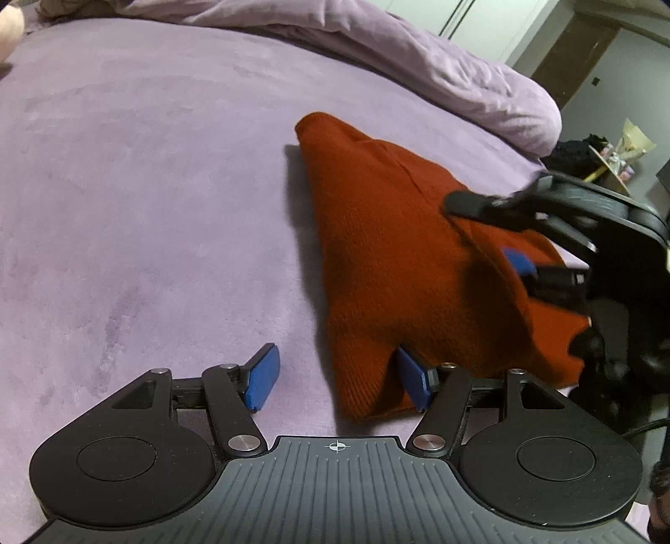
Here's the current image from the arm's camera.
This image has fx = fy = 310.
Compute the depth of the surface at (444, 53) in camera coordinates. A rough figure will do. Reply in plain English.
Answer:
The surface at (444, 53) lies at roughly 59 cm from the camera.
Compute the depth of the surface at (175, 193) in camera coordinates. A rough figure will do. Reply in plain English.
Answer:
The surface at (175, 193) lies at roughly 20 cm from the camera.
Compute the depth of the surface at (313, 141) in camera coordinates. A rough figure will do. Reply in plain English.
Answer:
The surface at (313, 141) lies at roughly 22 cm from the camera.
